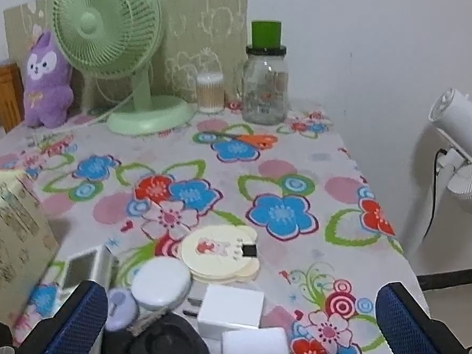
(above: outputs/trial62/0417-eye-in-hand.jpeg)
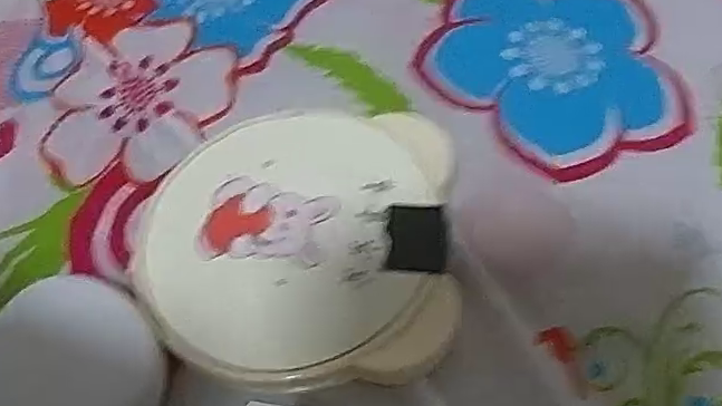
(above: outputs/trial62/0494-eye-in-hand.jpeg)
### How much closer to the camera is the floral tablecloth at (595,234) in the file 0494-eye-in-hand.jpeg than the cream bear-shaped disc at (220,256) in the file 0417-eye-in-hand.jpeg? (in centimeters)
13.9 cm

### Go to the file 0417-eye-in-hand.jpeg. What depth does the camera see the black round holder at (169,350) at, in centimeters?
21.4 cm

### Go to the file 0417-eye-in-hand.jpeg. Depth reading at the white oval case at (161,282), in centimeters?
25.9 cm

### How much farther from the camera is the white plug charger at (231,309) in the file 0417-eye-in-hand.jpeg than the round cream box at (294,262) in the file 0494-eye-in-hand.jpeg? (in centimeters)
7.9 cm

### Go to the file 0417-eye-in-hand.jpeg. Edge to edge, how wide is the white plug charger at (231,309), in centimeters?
4.5 cm

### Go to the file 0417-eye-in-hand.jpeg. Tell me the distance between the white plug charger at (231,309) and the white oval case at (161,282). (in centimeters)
6.7 cm

